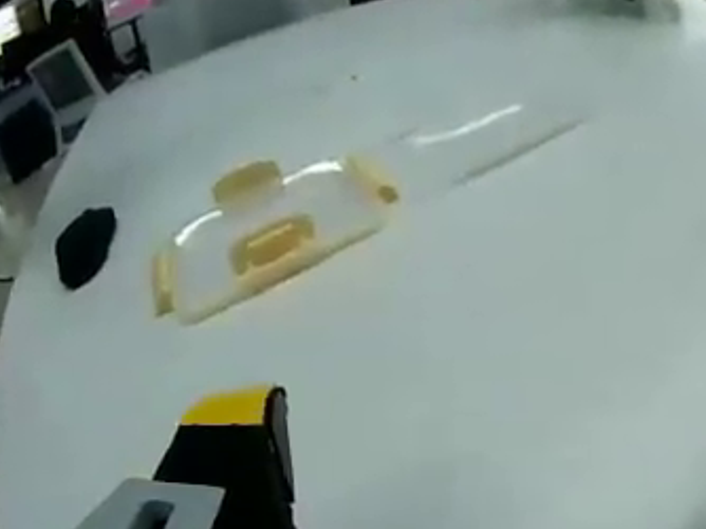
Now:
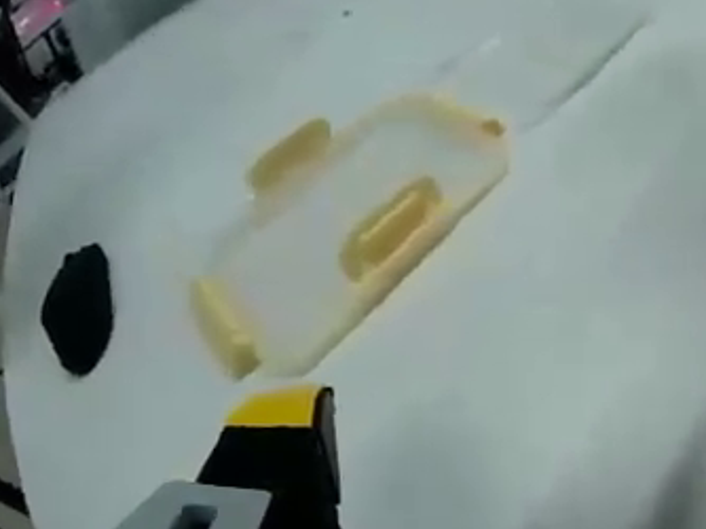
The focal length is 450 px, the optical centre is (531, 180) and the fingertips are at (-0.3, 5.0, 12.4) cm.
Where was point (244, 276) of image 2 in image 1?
[184, 253]
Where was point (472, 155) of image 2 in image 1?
[362, 209]
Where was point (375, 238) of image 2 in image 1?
[257, 247]
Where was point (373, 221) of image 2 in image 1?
[258, 235]
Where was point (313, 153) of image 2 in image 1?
[259, 184]
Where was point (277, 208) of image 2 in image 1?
[223, 215]
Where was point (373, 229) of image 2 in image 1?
[257, 240]
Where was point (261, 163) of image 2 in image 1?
[221, 183]
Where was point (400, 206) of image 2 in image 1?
[278, 231]
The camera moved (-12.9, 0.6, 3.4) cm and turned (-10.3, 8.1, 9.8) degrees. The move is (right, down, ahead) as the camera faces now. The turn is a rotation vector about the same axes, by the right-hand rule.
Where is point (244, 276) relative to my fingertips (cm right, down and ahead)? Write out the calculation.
Match in image 1: (184, 253)
Lens distortion: too large to triangulate
Depth by eye ≈ 20.3 cm
Right of the camera ≈ -15.5 cm
Down from the camera ≈ 5.2 cm
Offset = (right, down, depth) - fingertips = (-15.5, 5.2, 20.3) - (-0.3, 5.0, 12.4) = (-15.2, 0.2, 7.9) cm
Between the fingers? no
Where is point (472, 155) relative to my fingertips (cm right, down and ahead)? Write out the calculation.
Match in image 1: (362, 209)
Lens distortion: small
With the camera's turn undone = (362, 209) rotated by (10.3, -8.1, -9.8) degrees = (286, 163)
Disparity in x = 286 - 472 = -186 px
Pixels from centre = 286 - 531 = -245 px
Depth = (focal length × move right - pixels from centre × move ahead) / disparity = (450 × (-12.9) - (-245) × 3.4) / (-186) = (-5805 - (-833)) / (-186) = -4972 / (-186) = 26.7 cm
Right of the camera = (x - centre x) × depth / focal length = (472 - 531) × 26.7 / 450 = -3.5 cm
Down from the camera = (y - centre y) × depth / focal length = (155 - 180) × 26.7 / 450 = -1.5 cm
Offset = (right, down, depth) - fingertips = (-3.5, -1.5, 26.7) - (-0.3, 5.0, 12.4) = (-3.2, -6.5, 14.3) cm
Between the fingers? no
